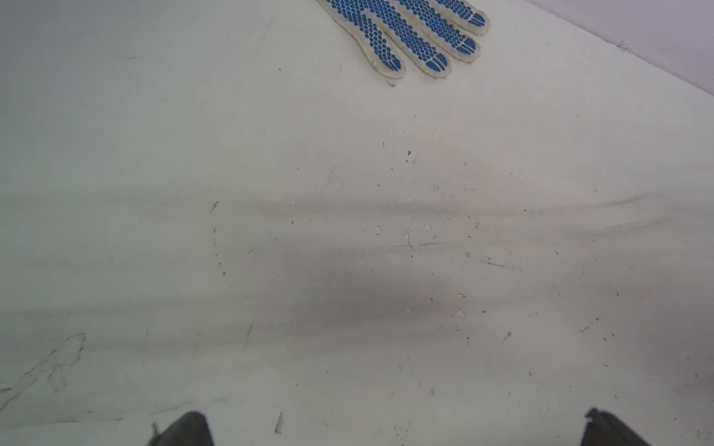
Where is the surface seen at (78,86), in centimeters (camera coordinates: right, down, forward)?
(-16.8, -7.9, 25.6)

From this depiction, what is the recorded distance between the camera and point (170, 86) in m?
0.264

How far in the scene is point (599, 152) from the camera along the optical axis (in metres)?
0.296

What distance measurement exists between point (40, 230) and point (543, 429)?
0.291 meters

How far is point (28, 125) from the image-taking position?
0.241 meters

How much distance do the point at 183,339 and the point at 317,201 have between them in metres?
0.101

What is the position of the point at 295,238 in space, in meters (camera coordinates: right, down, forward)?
(-0.035, 0.009, 0.235)

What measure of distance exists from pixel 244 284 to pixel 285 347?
40mm

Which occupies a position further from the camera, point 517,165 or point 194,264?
point 517,165

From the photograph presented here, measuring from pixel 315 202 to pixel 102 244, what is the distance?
0.113 metres

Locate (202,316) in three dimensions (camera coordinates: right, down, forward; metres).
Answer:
(-0.079, 0.046, 0.211)

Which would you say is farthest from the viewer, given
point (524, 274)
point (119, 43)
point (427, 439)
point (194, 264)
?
point (119, 43)

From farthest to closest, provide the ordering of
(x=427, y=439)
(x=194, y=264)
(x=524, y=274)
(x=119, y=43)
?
1. (x=119, y=43)
2. (x=524, y=274)
3. (x=194, y=264)
4. (x=427, y=439)

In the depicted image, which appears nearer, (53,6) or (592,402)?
(592,402)

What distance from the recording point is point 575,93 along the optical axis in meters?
0.319

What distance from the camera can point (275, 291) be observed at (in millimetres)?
221

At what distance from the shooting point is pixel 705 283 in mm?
260

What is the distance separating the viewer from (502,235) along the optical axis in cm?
25.3

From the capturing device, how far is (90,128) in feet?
0.806

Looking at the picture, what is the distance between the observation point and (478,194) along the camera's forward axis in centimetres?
26.3

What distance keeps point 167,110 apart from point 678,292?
1.235 feet

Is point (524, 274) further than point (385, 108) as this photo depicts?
No
